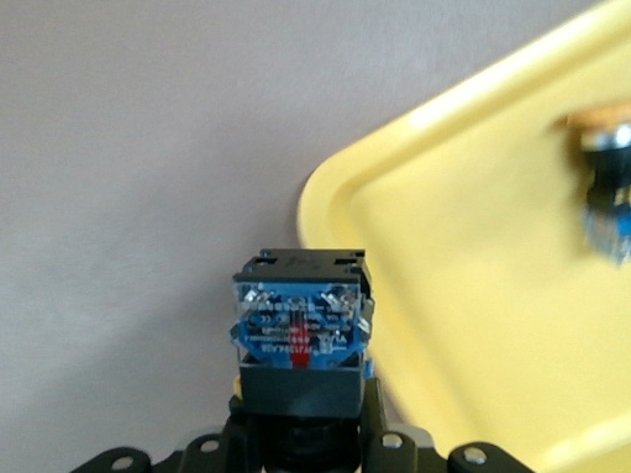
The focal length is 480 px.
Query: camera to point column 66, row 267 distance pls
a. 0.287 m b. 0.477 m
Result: a. 0.287 m
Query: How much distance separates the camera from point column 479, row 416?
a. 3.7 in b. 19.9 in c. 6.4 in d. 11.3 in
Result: d. 11.3 in
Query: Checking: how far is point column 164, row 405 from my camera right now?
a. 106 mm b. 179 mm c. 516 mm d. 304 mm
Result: d. 304 mm
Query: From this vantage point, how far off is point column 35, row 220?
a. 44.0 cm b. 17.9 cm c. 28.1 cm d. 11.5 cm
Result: c. 28.1 cm
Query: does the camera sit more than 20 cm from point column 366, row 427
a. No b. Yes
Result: a. No
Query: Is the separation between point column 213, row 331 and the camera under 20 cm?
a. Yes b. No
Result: b. No
